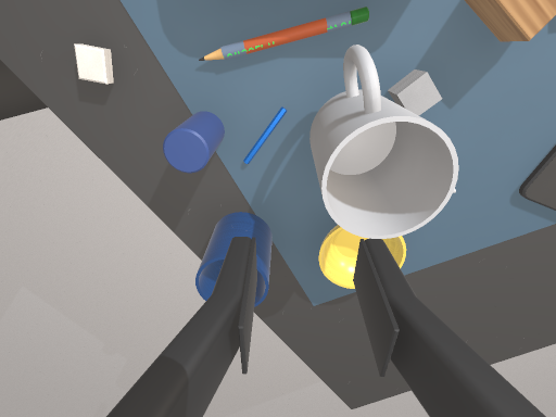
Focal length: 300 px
Which lies at a shorter distance from the camera: the pen at (290, 35) or the mug at (380, 160)?
the pen

The cube at (415, 92): less than 100 mm from camera? Write 1 for yes and 0 for no.
0

How far is pixel (110, 93) from me, looking through this camera?
269 mm

What's the as-the-crow-flies distance from the cylinder at (193, 142) to the block at (93, 63)?
116 mm

